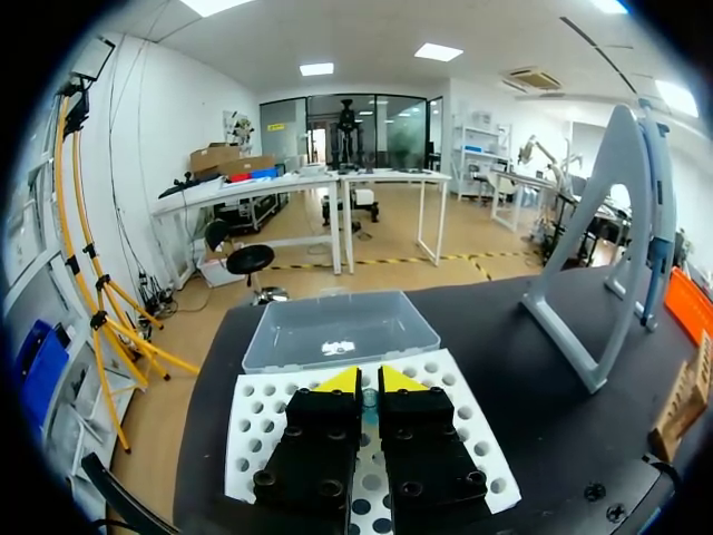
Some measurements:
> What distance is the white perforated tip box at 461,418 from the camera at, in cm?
10 cm.
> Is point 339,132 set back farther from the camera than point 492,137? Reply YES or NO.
NO.
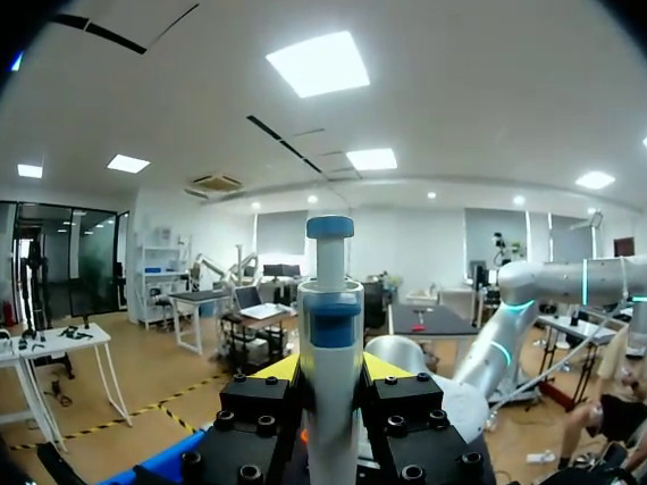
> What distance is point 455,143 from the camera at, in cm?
234 cm.
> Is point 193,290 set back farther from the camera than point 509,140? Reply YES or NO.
YES.
